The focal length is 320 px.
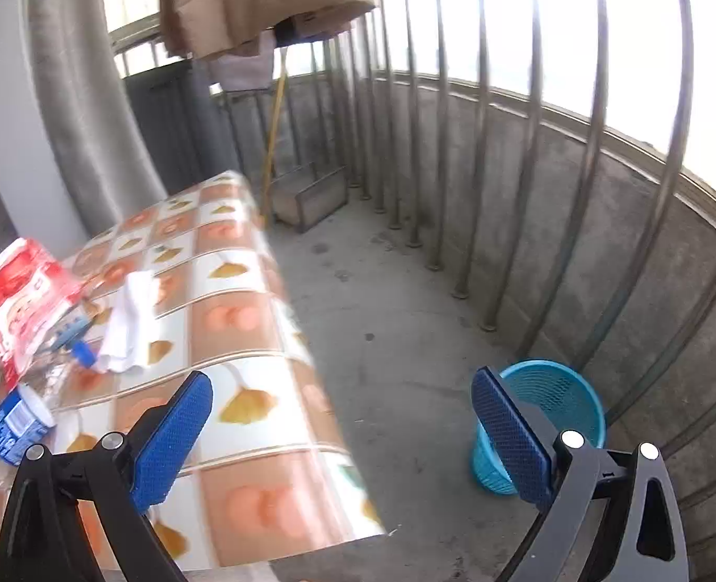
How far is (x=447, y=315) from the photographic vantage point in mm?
932

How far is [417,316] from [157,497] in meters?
0.909

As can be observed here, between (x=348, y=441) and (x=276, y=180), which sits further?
(x=276, y=180)

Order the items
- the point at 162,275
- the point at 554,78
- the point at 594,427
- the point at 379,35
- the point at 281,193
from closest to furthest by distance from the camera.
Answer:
1. the point at 162,275
2. the point at 594,427
3. the point at 554,78
4. the point at 379,35
5. the point at 281,193

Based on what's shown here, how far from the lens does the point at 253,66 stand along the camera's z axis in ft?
3.442

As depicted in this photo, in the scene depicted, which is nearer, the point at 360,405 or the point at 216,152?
the point at 360,405

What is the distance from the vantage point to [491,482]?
485mm

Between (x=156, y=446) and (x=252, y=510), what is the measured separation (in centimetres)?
14.5

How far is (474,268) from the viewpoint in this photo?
3.324ft

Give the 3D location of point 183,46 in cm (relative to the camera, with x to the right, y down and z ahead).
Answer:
(-51.5, -73.8, 65.5)

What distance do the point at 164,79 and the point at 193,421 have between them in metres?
1.040

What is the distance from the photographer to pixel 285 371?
10.77 inches

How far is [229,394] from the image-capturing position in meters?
0.234

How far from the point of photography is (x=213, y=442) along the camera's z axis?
0.662 ft

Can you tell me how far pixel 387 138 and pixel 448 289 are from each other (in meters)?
0.609

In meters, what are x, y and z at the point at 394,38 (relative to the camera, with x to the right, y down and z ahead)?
(0.131, -0.816, 0.806)

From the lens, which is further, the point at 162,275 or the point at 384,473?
the point at 384,473

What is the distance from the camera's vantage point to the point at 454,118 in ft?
2.609

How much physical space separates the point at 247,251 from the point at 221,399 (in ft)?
0.784

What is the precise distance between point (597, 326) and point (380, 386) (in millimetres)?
524

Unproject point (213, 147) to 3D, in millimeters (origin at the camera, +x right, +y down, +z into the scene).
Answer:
(-465, -465, 898)

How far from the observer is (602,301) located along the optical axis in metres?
0.592

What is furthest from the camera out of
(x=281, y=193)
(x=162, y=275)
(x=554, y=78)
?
(x=281, y=193)
